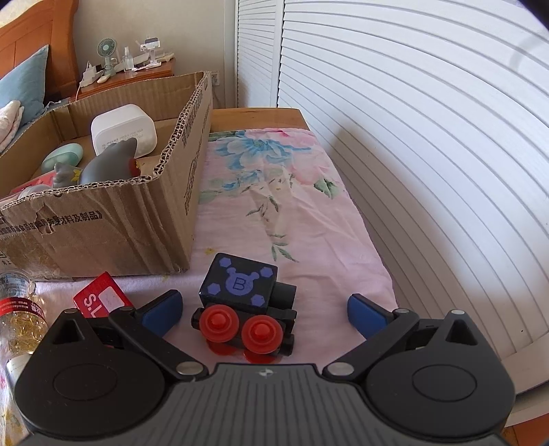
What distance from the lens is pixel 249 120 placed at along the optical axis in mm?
320

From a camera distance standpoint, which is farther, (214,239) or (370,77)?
(370,77)

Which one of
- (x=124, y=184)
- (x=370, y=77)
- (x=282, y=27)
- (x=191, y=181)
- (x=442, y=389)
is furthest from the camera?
(x=282, y=27)

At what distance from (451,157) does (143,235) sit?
289 millimetres

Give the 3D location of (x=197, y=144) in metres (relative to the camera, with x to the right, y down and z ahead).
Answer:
(-0.057, -0.076, 0.198)

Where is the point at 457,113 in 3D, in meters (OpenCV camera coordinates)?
(0.195, -0.125, 0.183)

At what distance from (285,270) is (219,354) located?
6.7 cm

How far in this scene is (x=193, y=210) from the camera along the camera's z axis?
177 millimetres

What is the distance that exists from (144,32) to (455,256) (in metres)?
1.526

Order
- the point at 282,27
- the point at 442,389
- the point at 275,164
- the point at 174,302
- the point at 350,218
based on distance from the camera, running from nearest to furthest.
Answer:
the point at 442,389
the point at 174,302
the point at 350,218
the point at 275,164
the point at 282,27

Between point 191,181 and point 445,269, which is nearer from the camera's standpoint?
point 191,181

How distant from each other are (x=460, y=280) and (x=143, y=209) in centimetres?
31.0

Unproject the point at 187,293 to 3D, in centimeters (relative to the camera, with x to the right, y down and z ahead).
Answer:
(-4.9, 3.6, 15.2)

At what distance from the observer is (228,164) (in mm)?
244

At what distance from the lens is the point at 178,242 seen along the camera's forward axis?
0.446 ft

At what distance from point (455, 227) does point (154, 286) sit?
0.966 feet

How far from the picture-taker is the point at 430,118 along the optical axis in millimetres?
222

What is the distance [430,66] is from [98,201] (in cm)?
32.4

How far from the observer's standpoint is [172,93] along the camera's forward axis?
277 mm

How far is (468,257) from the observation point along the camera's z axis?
21.2cm

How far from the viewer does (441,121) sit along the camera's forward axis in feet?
0.683

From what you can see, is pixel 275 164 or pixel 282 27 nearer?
pixel 275 164

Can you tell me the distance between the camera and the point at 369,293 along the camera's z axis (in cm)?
15.1
